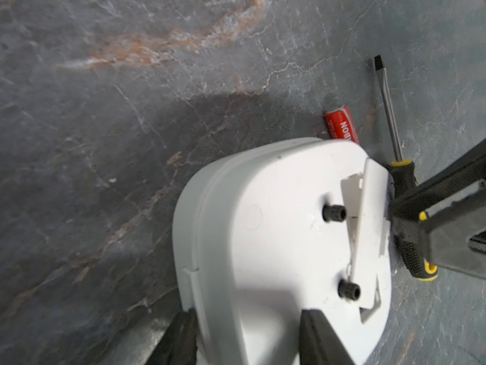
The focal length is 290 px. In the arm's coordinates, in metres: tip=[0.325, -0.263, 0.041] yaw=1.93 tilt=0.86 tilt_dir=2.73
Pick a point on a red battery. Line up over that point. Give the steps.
Red battery: pixel (338, 117)
Going straight down, the gripper lands at: (243, 329)
Gap right in the image ≈ 0.084 m
Gap up in the image ≈ 0.084 m
Image right, in the arm's axes = (cos(yaw), sin(yaw)) = (cos(1.93), sin(1.93)) = (-0.352, 0.936)
Image up, in the arm's axes = (-sin(yaw), cos(yaw)) = (-0.936, -0.352)
Move = gap right × image right + gap up × image up = 0.084 × (-0.352, 0.936) + 0.084 × (-0.936, -0.352) = (-0.108, 0.049) m
Goal = tip + move = (0.325, -0.263) + (-0.108, 0.049) = (0.217, -0.214) m
Distance to move = √((-0.108)² + 0.049²) = 0.119 m
Lined up before moving (within 0.02 m)? 0.119 ≥ 0.02, so no
